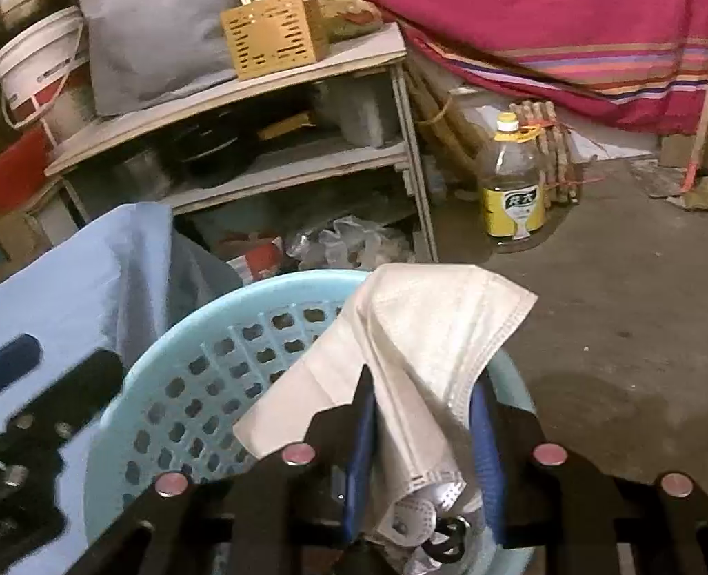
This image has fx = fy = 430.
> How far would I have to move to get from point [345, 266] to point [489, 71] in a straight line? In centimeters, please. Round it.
61 centimeters
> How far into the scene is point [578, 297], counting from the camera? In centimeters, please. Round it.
83 centimeters
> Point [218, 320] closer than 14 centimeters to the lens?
nope
